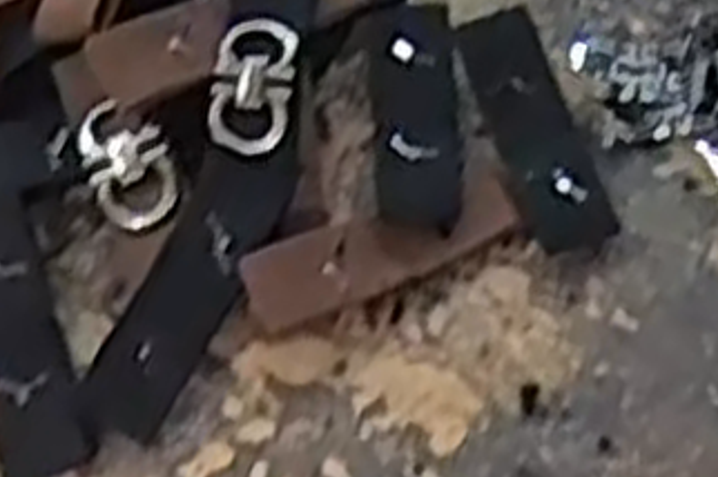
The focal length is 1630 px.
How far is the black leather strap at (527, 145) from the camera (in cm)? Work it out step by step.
Endpoints: (489, 14), (579, 250)
Real span ≈ 5.9 cm
Apparent span = √((579 − 489)² + (250 − 14)²) = 253 px
Distance = focal length × real span / apparent span = 1630 × 5.9 / 253 = 38.0 cm
